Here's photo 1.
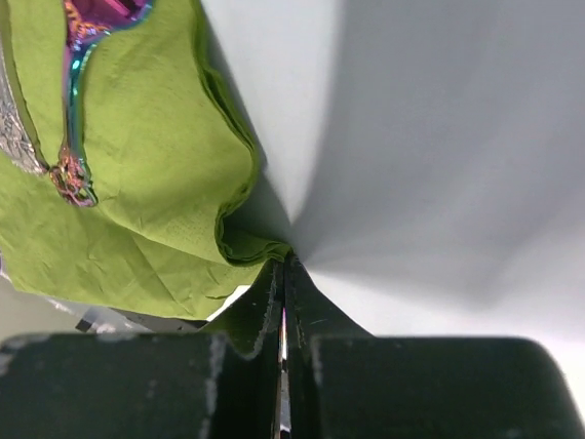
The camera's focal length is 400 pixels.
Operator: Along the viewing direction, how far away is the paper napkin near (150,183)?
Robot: approx. 14.0 cm
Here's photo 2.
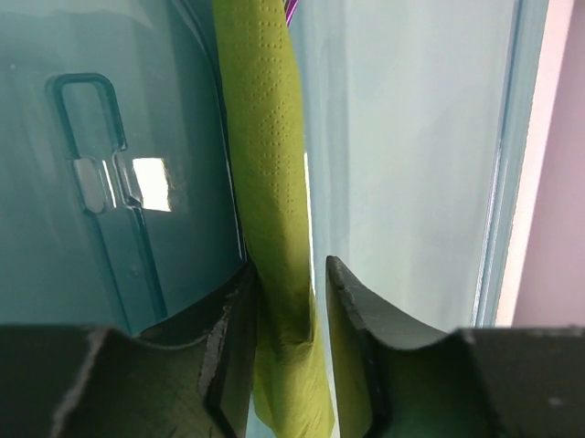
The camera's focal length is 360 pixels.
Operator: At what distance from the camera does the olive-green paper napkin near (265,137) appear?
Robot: approx. 10.6 cm
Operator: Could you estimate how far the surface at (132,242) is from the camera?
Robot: approx. 10.9 cm
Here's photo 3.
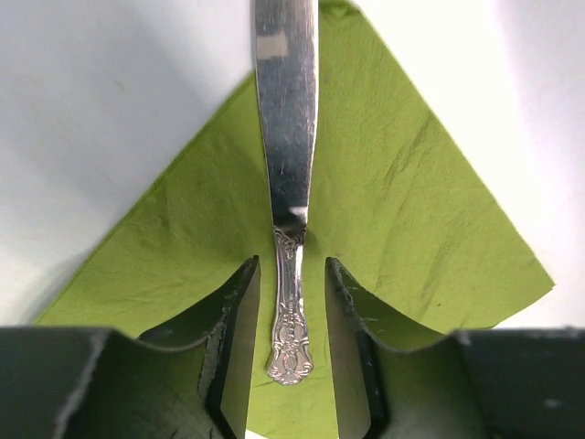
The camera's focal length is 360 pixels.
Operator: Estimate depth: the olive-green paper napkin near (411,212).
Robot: approx. 15.4 cm
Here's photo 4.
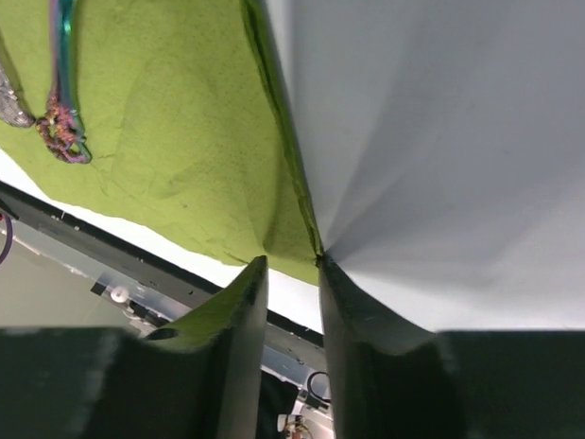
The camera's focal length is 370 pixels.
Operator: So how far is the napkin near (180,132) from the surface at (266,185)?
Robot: approx. 2.9 cm
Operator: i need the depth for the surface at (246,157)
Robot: approx. 10.2 cm
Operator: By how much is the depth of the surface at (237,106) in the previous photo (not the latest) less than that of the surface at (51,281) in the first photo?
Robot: 13.0 cm
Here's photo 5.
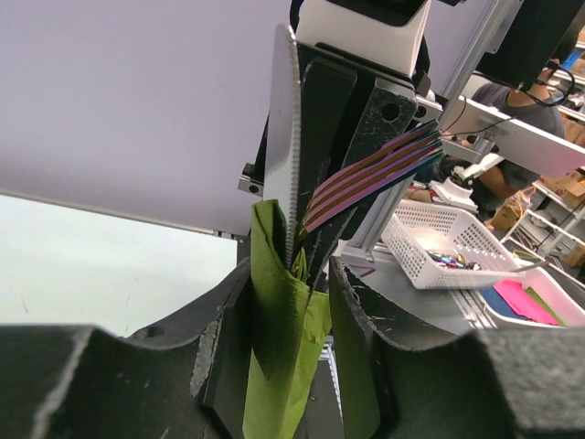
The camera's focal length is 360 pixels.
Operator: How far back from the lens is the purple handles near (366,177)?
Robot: approx. 10.1 cm
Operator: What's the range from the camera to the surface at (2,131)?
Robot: approx. 67.3 cm
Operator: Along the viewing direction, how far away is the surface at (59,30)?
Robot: approx. 59.9 cm
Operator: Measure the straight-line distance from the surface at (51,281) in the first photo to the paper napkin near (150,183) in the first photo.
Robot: approx. 15.9 cm
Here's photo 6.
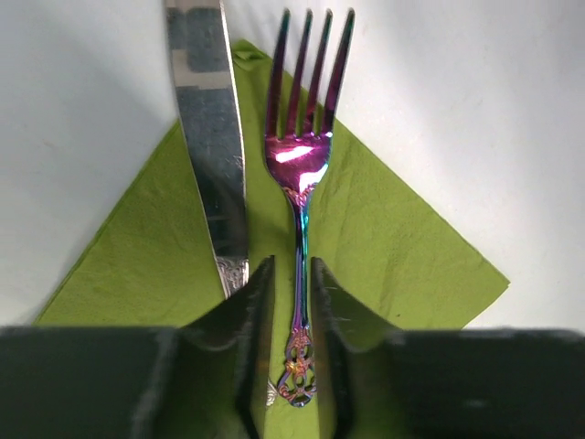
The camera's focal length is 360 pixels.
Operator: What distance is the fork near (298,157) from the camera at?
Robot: approx. 13.5 cm
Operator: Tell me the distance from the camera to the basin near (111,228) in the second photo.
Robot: approx. 10.3 cm
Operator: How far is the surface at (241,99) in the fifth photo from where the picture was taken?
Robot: approx. 70.2 cm
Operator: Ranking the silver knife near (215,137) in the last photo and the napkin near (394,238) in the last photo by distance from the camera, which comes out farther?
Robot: the napkin
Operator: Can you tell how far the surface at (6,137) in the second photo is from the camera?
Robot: approx. 8.1 cm
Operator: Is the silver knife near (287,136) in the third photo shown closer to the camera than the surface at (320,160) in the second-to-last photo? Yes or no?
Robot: yes
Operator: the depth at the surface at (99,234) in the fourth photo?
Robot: approx. 33.6 cm
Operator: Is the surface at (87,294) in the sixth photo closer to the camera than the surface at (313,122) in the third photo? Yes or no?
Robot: no
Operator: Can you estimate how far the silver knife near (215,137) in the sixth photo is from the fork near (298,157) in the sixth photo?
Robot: approx. 3.2 cm
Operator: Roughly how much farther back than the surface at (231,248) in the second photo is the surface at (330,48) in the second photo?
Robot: approx. 2.3 cm
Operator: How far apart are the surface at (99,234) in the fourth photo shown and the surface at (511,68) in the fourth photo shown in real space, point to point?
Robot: approx. 35.3 cm
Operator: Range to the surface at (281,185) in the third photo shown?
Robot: approx. 13.7 cm
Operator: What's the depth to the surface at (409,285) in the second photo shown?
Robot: approx. 28.7 cm
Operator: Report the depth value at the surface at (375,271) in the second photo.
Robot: approx. 24.0 cm
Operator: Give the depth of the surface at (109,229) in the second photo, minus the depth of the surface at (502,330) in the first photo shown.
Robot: -2.2 cm
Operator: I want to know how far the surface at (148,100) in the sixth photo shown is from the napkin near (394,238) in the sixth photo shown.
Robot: approx. 11.9 cm
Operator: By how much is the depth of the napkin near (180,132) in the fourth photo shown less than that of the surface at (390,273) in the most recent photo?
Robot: 7.2 cm
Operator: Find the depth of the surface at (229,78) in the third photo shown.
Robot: approx. 11.6 cm
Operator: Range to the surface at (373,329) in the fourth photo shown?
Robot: approx. 7.7 cm
